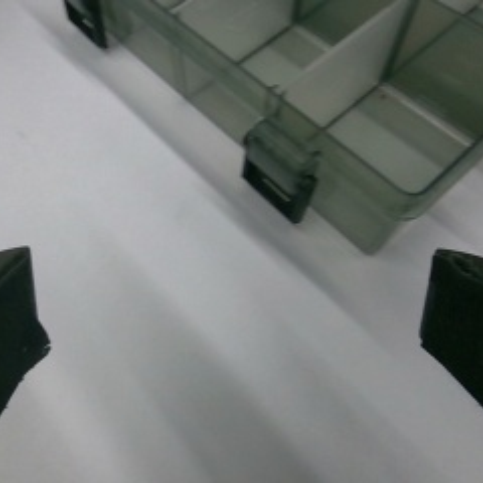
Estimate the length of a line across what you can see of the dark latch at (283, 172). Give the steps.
True size ~ 2.6 cm
Edge pixels: (244, 145), (312, 191)
Apparent size = sqrt((312 - 244)**2 + (191 - 145)**2) = 82 px
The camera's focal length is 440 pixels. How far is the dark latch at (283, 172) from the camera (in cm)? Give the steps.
Distance from the camera = focal length * true size / apparent size = 440 * 2.6 / 82 = 14.0 cm
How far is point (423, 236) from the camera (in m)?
0.148
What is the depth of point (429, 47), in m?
0.148
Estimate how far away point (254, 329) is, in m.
0.140
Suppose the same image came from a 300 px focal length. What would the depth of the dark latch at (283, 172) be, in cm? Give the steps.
Distance from the camera = focal length * true size / apparent size = 300 * 2.6 / 82 = 9.5 cm
